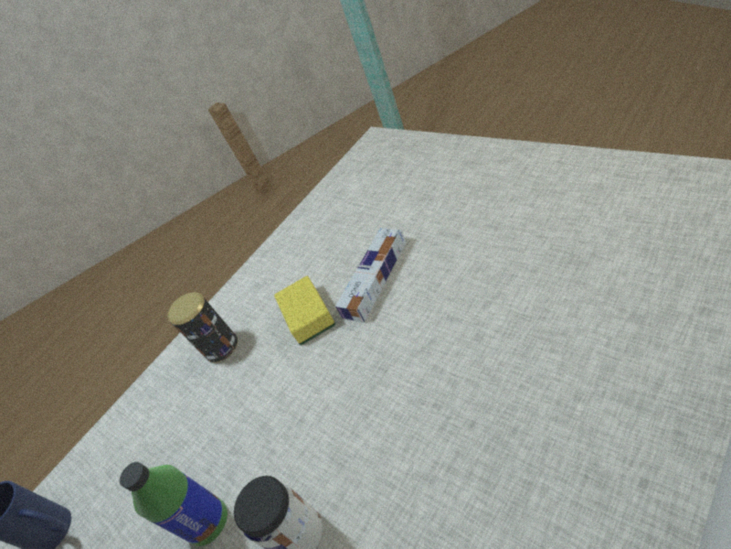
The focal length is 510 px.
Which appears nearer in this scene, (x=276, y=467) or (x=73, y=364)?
(x=276, y=467)

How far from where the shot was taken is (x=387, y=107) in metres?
2.243

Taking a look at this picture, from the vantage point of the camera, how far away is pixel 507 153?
3.371 feet

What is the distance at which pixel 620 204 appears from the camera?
841 mm

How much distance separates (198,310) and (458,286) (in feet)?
1.386

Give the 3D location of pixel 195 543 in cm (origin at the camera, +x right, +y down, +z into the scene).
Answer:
(-22.4, 35.6, 67.3)

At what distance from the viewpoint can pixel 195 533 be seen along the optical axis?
25.71 inches

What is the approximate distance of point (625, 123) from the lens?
2379mm

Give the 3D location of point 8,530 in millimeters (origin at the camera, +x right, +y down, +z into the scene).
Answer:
(-485, 347, 692)

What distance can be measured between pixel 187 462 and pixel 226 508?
11.4cm

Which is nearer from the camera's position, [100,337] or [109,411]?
[109,411]

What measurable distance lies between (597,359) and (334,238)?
1.770 feet

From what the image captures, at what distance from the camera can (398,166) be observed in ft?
3.675

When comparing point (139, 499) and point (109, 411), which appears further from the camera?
point (109, 411)

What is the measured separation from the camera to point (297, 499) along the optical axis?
0.594 metres

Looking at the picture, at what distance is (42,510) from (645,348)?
2.843 feet

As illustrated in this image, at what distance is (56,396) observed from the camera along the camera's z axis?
2.386 m
